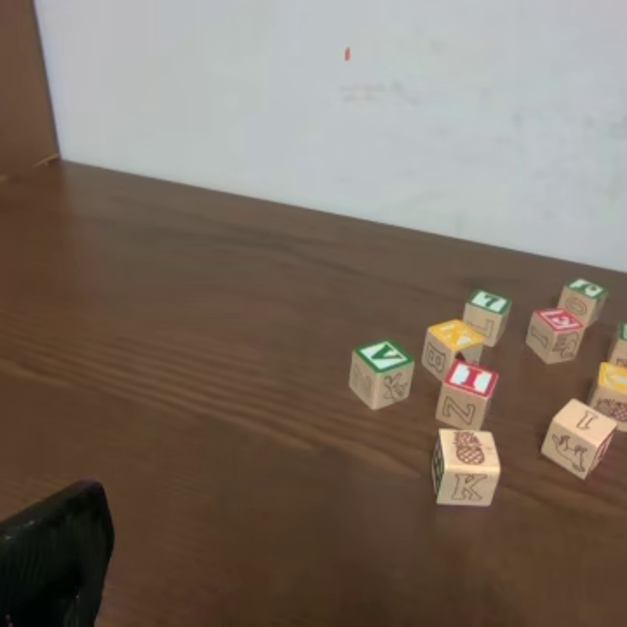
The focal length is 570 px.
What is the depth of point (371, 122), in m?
0.59
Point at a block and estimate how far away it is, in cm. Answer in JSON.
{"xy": [467, 458], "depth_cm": 29.7}
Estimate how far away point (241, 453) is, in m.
0.32
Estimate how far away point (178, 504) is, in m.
0.29
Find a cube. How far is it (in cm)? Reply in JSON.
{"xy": [582, 429], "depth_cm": 32.9}
